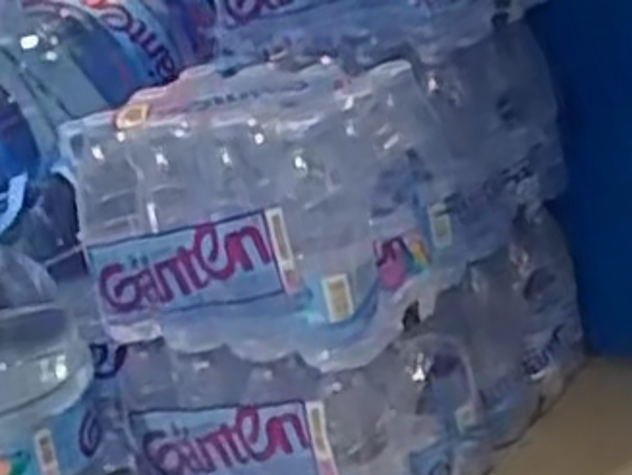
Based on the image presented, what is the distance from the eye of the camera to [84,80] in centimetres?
122.1

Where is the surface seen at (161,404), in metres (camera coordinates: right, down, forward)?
(-0.131, 0.142, 1.072)

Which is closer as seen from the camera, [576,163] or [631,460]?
[631,460]

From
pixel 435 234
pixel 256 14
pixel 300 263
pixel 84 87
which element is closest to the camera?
pixel 300 263

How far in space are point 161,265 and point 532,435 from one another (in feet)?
1.32

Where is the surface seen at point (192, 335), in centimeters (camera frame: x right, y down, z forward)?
(-10.0, 7.9, 101.8)

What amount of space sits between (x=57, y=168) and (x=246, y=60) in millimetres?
198

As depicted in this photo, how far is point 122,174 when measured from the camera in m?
1.00

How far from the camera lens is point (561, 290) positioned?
122.4cm

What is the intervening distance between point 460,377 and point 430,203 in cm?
16.3

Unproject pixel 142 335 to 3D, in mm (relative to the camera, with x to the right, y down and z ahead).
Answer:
(-146, 82, 1056)

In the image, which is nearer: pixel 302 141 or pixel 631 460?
pixel 302 141

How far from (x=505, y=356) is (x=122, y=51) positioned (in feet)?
1.57

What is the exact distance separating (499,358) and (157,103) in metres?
0.39

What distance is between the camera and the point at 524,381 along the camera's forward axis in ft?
3.83

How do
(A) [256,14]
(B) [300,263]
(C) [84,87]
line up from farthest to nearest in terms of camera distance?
(C) [84,87]
(A) [256,14]
(B) [300,263]

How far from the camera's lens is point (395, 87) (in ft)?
3.24

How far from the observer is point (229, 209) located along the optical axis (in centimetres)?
95.0

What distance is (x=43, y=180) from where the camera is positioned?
1.16 meters

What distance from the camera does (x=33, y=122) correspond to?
121.1cm

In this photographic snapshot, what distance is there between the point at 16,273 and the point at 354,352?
1.153 ft

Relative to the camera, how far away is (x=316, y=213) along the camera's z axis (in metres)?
0.92

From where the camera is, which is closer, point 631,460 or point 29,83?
point 631,460
